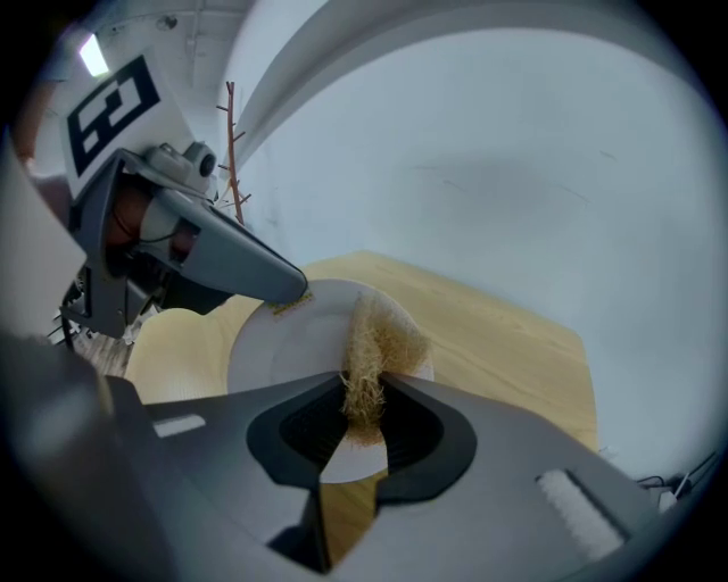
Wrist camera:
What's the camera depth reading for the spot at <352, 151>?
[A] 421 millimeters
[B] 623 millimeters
A
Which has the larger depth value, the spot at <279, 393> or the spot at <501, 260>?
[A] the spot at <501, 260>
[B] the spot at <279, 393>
A
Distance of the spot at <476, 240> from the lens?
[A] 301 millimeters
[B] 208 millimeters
A
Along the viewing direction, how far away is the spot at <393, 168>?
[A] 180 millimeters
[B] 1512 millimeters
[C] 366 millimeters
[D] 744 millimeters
C
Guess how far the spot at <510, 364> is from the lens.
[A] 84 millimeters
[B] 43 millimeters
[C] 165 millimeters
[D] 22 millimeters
C
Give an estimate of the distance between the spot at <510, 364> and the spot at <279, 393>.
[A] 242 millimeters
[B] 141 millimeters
A
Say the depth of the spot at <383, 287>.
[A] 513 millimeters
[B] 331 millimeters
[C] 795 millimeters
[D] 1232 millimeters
B
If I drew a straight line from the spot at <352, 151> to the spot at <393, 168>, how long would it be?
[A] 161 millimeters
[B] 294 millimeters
A
